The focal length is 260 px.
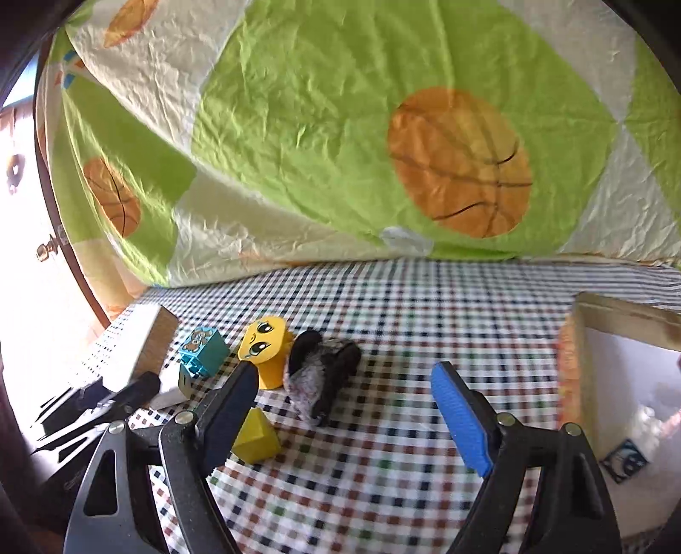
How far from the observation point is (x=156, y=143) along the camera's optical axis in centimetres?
25.4

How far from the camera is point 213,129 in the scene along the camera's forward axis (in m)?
0.228

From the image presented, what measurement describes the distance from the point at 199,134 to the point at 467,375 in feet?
1.224

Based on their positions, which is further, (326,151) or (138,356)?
(326,151)

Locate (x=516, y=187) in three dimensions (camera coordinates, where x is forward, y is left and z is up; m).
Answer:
(0.215, -0.182, 0.111)

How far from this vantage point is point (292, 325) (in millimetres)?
272

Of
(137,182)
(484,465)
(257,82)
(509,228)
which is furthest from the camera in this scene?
(137,182)

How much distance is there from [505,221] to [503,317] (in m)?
0.106

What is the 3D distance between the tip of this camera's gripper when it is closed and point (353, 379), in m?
0.081

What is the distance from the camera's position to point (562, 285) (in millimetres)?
236

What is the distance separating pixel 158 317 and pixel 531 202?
36.5 cm

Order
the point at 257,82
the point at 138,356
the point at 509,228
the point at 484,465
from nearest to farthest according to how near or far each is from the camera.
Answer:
the point at 484,465
the point at 138,356
the point at 257,82
the point at 509,228

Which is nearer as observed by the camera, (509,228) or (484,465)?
(484,465)

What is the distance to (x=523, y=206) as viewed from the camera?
0.225m

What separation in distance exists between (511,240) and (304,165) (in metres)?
0.247

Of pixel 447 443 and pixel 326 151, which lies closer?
pixel 447 443

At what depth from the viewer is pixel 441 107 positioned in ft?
0.615

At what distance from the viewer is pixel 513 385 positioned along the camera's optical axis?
0.163m

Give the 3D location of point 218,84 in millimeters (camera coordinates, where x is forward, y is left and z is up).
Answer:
(192, 137, 227)

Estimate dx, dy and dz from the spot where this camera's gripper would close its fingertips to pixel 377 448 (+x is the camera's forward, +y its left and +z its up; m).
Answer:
(0.021, -0.021, -0.065)

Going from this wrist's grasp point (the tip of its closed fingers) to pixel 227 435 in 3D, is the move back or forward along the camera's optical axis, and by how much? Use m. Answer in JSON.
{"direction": "back", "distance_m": 0.053}

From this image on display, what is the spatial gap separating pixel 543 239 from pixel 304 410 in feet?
1.024

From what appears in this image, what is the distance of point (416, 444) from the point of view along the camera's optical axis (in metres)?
0.147

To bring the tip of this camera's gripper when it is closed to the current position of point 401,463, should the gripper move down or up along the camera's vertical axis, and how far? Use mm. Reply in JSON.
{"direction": "down", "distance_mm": 71}

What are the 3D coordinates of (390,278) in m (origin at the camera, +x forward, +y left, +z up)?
(0.306, -0.055, 0.018)

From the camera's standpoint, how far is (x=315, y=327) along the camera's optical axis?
0.862 feet

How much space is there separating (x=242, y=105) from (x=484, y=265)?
34.1 centimetres
